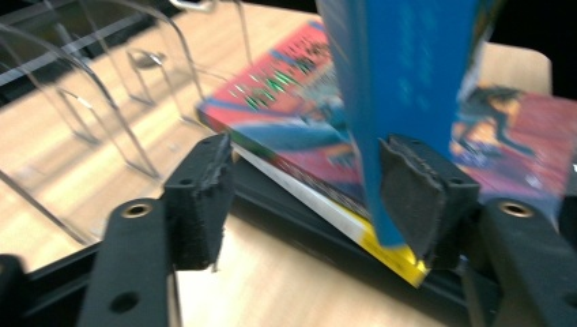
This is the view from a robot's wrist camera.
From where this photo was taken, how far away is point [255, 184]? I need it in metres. 0.228 metres or so.
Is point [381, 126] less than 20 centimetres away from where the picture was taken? Yes
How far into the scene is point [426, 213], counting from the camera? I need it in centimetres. It's about 8.2 centimetres away.
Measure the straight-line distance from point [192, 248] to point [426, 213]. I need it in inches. Best guess: 2.6 inches.
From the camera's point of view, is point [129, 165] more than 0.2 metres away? Yes
